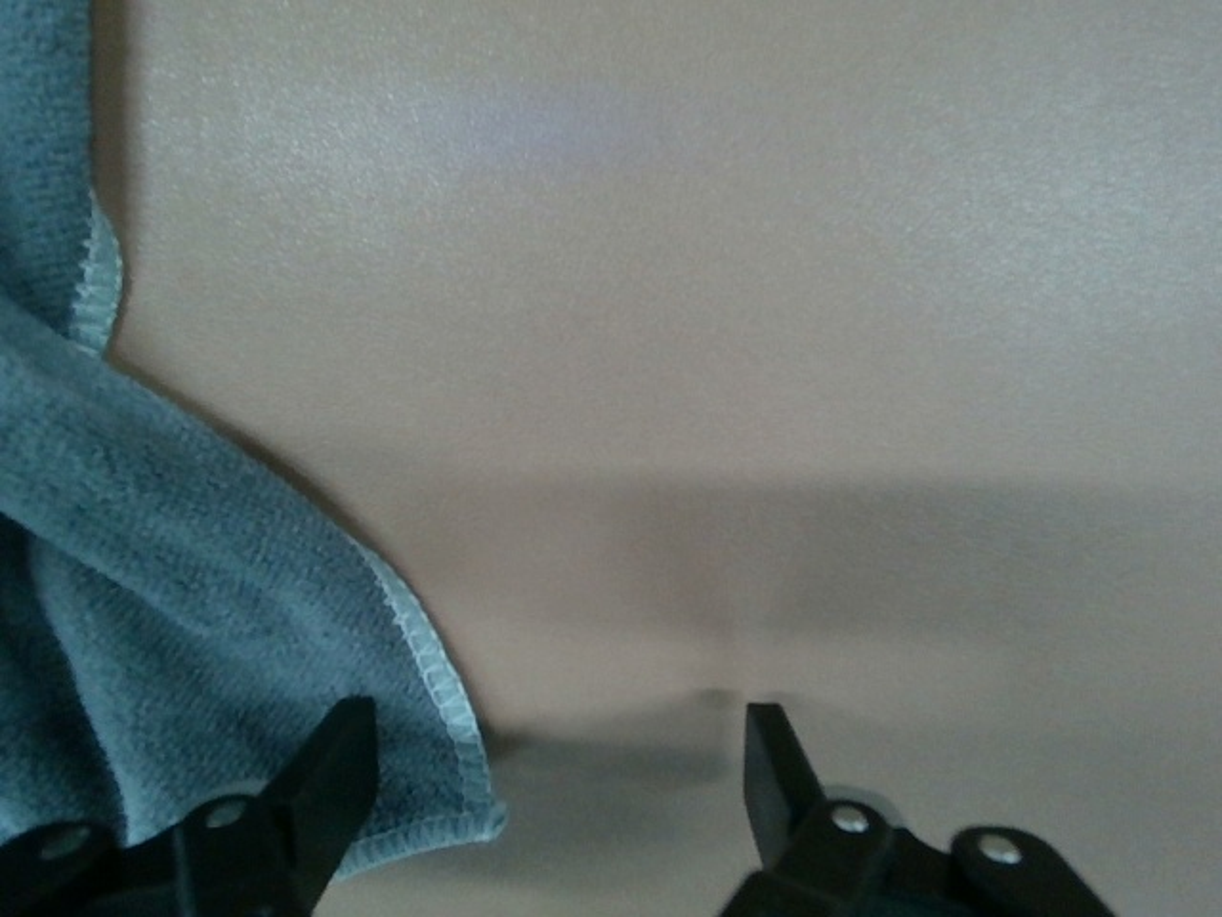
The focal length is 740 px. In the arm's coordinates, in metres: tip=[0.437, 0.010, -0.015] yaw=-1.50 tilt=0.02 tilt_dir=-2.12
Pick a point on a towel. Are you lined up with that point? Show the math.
Towel: pixel (188, 612)
Spot straight below the gripper: (567, 730)
Gap right in the image ≈ -0.074 m
Gap up in the image ≈ 0.032 m
Image right, in the arm's axes = (cos(yaw), sin(yaw)) = (cos(-1.50), sin(-1.50)) = (0.071, -0.997)
Image up, in the arm's axes = (-sin(yaw), cos(yaw)) = (0.997, 0.071)
Move = gap right · image right + gap up · image up = -0.074 · (0.071, -0.997) + 0.032 · (0.997, 0.071) = (0.027, 0.076) m
Goal = tip + move = (0.437, 0.010) + (0.027, 0.076) = (0.464, 0.086) m
Distance to move = √(0.027² + 0.076²) = 0.081 m
Lined up (within 0.02 m)? 0.081 ≥ 0.02, so no
